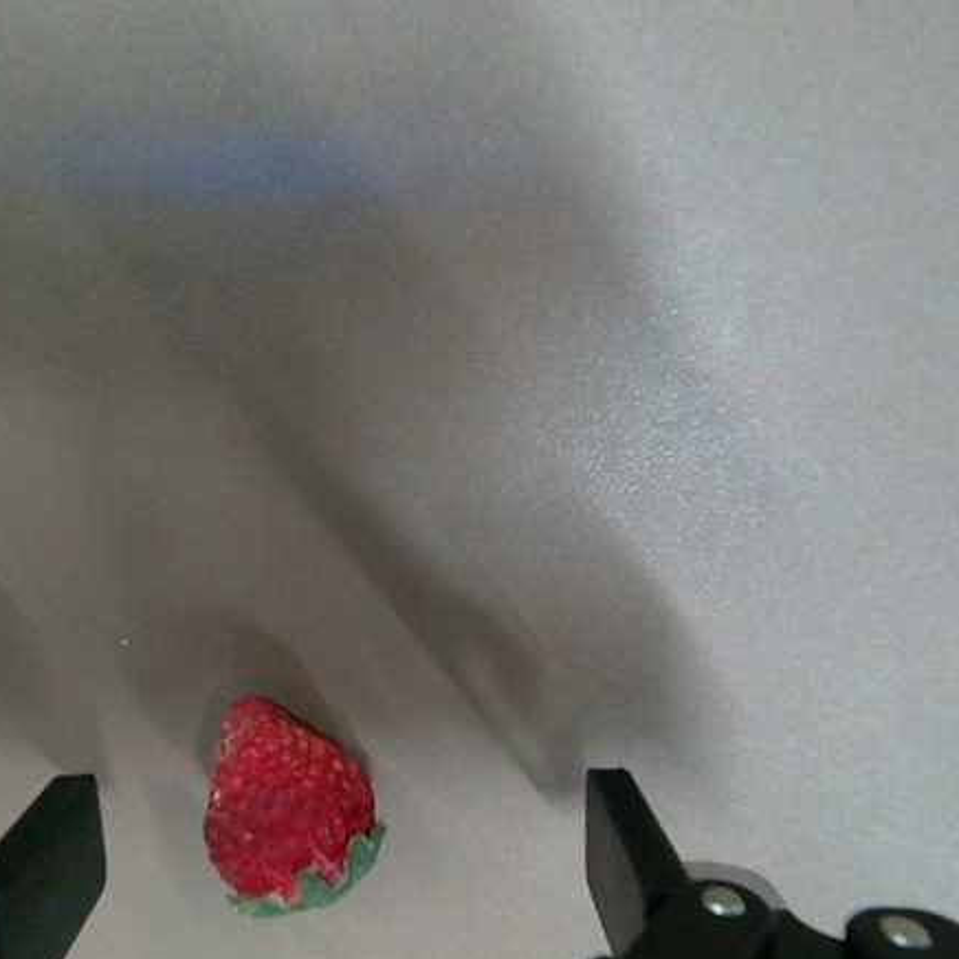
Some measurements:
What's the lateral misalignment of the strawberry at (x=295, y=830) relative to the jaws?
0.5 centimeters left to line up with the strawberry at (x=295, y=830).
